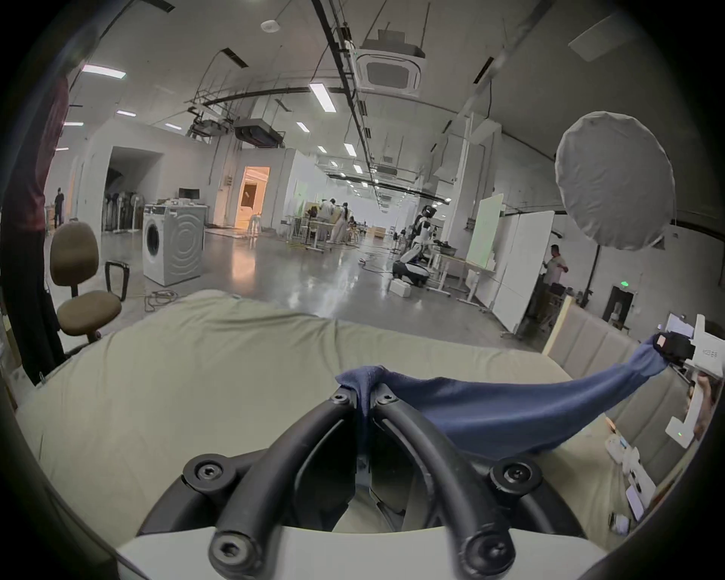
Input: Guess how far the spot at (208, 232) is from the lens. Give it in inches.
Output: 198.3 inches
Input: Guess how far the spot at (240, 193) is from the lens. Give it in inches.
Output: 240.0 inches
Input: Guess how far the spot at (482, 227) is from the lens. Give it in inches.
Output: 150.2 inches
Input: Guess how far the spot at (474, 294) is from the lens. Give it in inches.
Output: 164.5 inches
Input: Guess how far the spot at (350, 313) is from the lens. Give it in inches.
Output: 88.6 inches
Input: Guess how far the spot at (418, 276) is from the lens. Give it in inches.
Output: 153.3 inches
